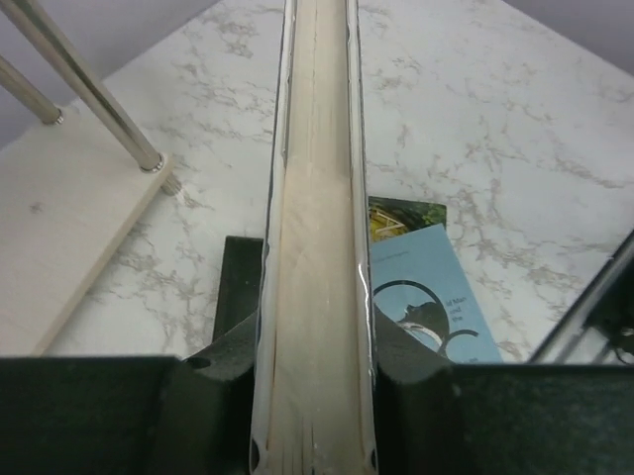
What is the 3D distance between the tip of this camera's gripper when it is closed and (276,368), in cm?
7.8

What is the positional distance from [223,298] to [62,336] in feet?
0.69

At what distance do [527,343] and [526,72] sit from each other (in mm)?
399

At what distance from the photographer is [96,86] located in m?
0.34

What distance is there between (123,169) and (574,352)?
56.5cm

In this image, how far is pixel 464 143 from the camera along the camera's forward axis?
53.4cm

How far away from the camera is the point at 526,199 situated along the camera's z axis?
1.642 ft

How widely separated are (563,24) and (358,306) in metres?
0.74

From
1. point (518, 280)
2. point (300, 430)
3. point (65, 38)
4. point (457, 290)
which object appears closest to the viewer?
point (300, 430)

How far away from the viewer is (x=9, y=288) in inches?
16.45

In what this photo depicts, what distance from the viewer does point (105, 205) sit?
449 mm

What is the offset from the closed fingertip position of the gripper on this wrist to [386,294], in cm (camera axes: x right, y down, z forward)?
(6.8, 3.9, 25.4)

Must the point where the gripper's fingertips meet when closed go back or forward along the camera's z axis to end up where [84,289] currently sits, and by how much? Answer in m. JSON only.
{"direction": "forward", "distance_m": 0.275}

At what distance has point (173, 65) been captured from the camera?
23.90 inches

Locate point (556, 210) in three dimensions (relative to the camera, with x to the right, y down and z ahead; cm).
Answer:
(29.9, -3.7, 49.3)

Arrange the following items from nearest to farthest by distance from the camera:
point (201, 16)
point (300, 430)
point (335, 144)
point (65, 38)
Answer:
1. point (300, 430)
2. point (335, 144)
3. point (65, 38)
4. point (201, 16)

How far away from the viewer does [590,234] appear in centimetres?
48.0

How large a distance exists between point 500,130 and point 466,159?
2.85 inches

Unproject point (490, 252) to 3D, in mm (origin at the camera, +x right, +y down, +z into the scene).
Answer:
(207, 17, 477)

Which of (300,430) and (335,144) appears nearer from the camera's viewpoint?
(300,430)

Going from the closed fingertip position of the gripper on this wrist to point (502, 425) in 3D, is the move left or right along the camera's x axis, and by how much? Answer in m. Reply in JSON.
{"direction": "right", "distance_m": 0.020}

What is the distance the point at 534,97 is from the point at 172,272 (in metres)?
0.56

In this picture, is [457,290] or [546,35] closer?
[457,290]

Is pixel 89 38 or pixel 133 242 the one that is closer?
pixel 133 242

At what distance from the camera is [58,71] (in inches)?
12.61

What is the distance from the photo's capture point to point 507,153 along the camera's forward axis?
0.53m

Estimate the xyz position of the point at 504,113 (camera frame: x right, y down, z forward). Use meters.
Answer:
(0.259, -0.179, 0.549)
